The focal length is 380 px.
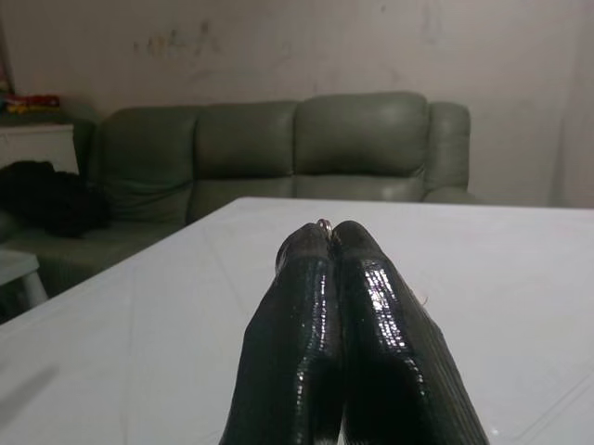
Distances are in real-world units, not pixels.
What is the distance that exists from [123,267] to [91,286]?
0.06 meters

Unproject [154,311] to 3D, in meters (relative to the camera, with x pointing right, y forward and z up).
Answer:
(-0.149, 0.394, -0.099)

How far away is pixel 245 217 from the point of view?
0.75 m

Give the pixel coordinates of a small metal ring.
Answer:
[323, 224]

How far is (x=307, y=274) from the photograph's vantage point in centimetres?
6.9

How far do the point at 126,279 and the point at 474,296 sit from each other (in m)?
0.41

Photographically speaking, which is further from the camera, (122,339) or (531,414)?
(122,339)

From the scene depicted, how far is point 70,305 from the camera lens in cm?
41.4

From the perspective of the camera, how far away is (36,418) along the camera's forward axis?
0.861 ft

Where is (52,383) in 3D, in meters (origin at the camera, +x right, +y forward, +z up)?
(-0.191, 0.295, -0.131)

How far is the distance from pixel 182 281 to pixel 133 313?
79 mm

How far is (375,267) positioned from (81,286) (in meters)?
0.48

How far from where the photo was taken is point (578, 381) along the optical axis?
278 millimetres

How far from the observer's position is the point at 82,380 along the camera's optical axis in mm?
296

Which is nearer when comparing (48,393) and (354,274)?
(354,274)

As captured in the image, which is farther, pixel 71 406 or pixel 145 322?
pixel 145 322

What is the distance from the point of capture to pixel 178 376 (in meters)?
0.29

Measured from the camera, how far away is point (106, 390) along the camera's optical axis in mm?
284
